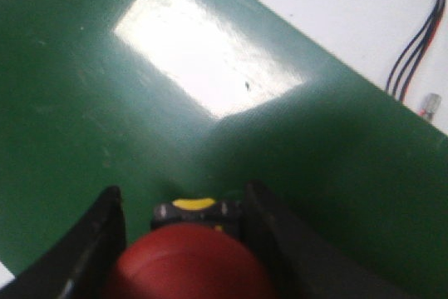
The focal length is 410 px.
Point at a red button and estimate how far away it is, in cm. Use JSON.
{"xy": [190, 273], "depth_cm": 8.4}
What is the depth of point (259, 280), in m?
0.088
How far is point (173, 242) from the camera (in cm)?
9.0
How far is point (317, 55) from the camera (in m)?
0.153
